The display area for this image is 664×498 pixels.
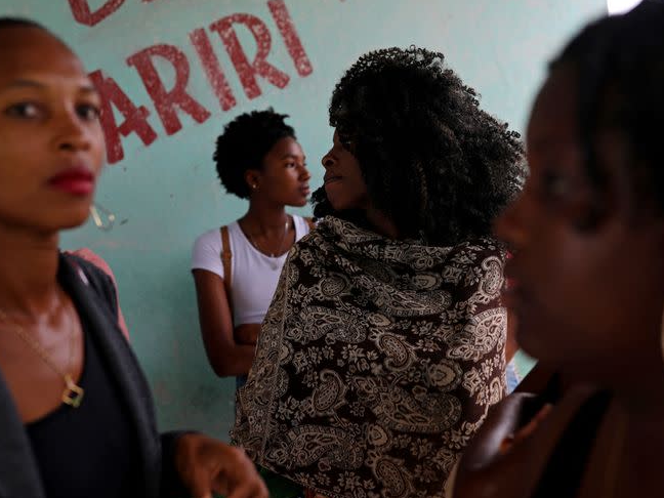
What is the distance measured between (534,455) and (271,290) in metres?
1.93

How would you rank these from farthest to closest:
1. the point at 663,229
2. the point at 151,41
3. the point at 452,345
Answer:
the point at 151,41
the point at 452,345
the point at 663,229

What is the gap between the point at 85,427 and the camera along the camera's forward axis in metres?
0.89

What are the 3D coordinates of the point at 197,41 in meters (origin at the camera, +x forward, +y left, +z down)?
(2.89, 0.49, -0.75)

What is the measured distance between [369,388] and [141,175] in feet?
4.93

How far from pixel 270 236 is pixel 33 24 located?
6.62ft

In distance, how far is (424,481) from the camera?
5.44 ft

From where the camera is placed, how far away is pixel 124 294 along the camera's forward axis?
286 cm

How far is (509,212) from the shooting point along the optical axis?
29.5 inches

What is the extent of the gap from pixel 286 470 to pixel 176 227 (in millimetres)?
1412

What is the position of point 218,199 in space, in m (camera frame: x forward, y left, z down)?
(3.05, 0.43, -0.19)

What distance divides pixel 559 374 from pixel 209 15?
7.25ft

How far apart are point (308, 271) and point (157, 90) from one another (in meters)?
1.33

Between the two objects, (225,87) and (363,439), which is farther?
(225,87)

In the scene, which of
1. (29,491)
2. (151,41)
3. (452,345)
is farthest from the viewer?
(151,41)

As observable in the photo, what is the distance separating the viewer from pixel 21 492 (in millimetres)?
784

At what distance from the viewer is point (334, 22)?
3197 mm

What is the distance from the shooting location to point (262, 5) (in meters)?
3.02

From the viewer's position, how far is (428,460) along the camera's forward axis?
65.2 inches

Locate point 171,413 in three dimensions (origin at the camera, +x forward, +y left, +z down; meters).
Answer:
(2.98, 0.60, 0.61)

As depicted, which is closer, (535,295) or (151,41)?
(535,295)

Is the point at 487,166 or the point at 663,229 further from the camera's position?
the point at 487,166

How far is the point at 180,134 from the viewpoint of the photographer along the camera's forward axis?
2.92 meters
